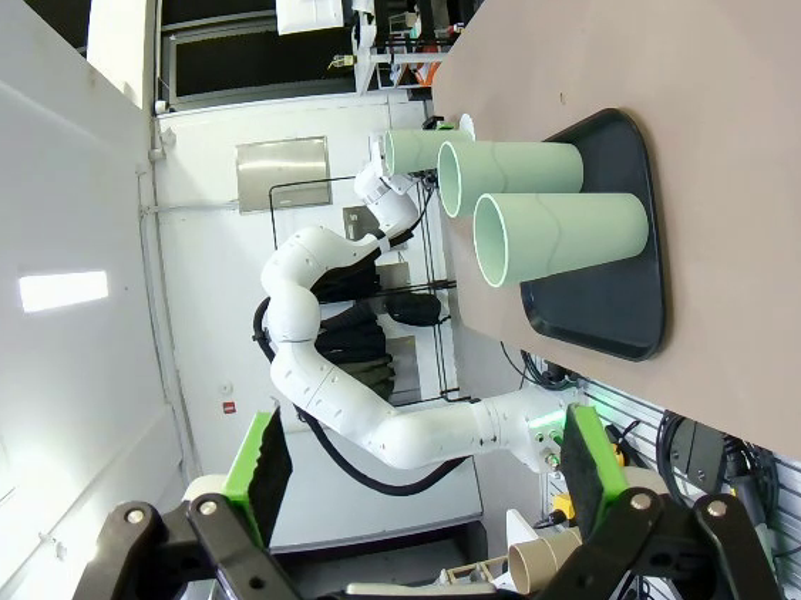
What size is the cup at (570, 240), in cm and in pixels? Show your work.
Real size ≈ 17.2 cm
Edges: (474, 240), (646, 240)
Apparent size = 646 − 474 = 172 px
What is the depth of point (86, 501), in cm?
204.7
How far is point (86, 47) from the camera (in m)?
3.348
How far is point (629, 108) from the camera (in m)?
0.472
